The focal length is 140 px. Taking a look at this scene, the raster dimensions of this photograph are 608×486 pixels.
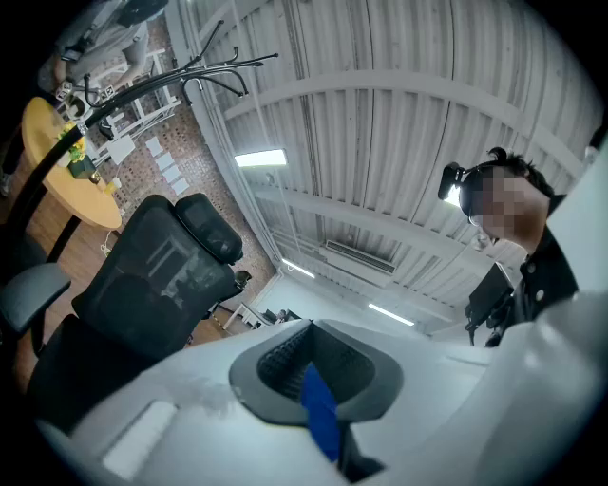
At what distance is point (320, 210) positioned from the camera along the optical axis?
2294 mm

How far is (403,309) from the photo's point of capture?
2902mm

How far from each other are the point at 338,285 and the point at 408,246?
2.41 meters

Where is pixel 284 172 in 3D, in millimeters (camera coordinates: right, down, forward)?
(-395, -1281, 2357)

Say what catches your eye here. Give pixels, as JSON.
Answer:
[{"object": "thin blue strip", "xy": [321, 422]}]

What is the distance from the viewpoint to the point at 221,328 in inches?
90.64

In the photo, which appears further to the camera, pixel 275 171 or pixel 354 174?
pixel 275 171

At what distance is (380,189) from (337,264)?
1.72 meters

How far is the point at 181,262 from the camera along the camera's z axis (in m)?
0.45

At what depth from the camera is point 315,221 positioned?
2793 millimetres

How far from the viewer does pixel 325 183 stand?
2.10m

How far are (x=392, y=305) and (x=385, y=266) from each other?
1556mm

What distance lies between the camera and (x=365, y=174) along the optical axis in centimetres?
162.2

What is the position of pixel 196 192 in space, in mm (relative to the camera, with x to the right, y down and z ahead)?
(-2050, -973, 2181)

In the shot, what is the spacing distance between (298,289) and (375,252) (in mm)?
2609

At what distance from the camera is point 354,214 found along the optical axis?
6.504 feet

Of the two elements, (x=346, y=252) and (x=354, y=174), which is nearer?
(x=354, y=174)

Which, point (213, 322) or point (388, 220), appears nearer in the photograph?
point (388, 220)
